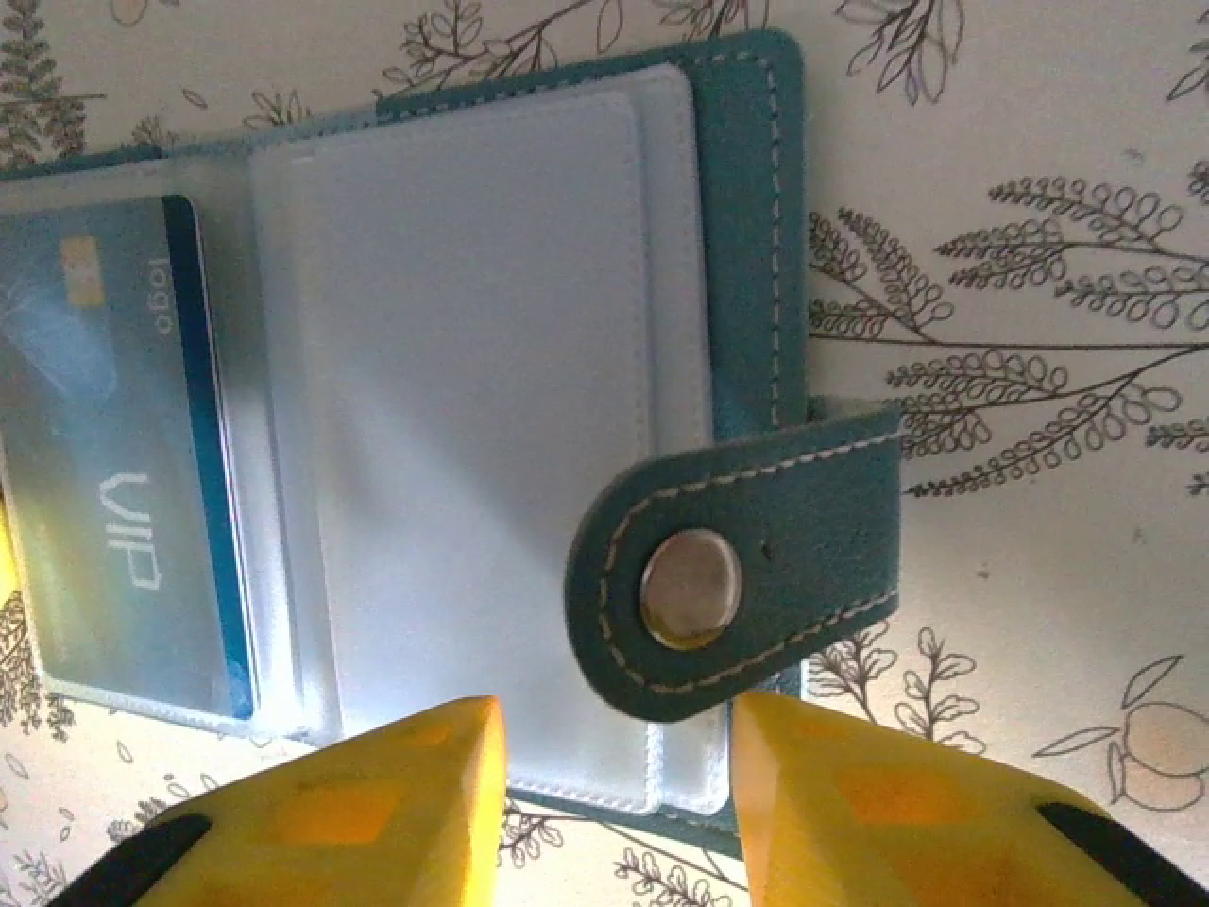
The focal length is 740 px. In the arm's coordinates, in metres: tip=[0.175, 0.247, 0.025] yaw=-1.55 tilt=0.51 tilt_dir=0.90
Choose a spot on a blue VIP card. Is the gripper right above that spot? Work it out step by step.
Blue VIP card: at (110, 426)
Where the gripper would land: (635, 715)
Offset right in the image ≈ -0.092 m
Offset up in the image ≈ 0.038 m
Image right, in the arm's axes = (cos(yaw), sin(yaw)) = (cos(-1.55), sin(-1.55)) = (0.021, -1.000)
Image up, in the arm's axes = (-sin(yaw), cos(yaw)) = (1.000, 0.021)
Move = offset right * image right + offset up * image up = -0.092 * (0.021, -1.000) + 0.038 * (1.000, 0.021) = (0.036, 0.093) m
Target = tip + move = (0.175, 0.247) + (0.036, 0.093) = (0.211, 0.340) m
Distance to move = sqrt(0.036^2 + 0.093^2) = 0.100 m
Lined up (within 0.02 m)? 0.100 >= 0.02, so no
